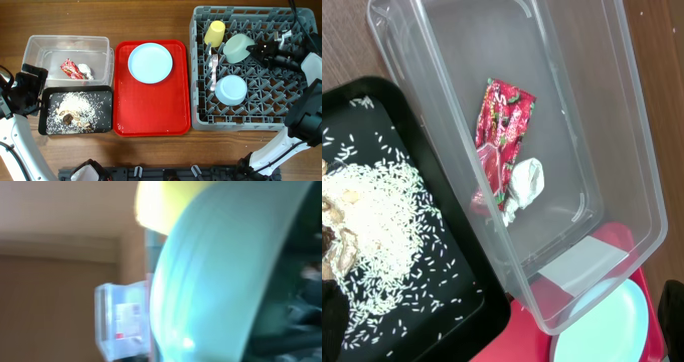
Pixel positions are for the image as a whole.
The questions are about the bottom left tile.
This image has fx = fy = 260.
Pixel (77, 361) lies at roughly 108.9 cm from the camera.
The distance from pixel (56, 352) to pixel (96, 323) is 18.6 cm.
As far as I can tell, pixel (56, 352) is 107.6 cm from the camera.
The picture puts pixel (12, 221) at a depth of 95.8 cm.
In this image, pixel (67, 293) is behind pixel (109, 313) by roughly 52.8 cm.
Pixel (96, 323) is at a depth of 113.3 cm.
As the crow flies, pixel (67, 293) to pixel (12, 221) is 33.8 cm.
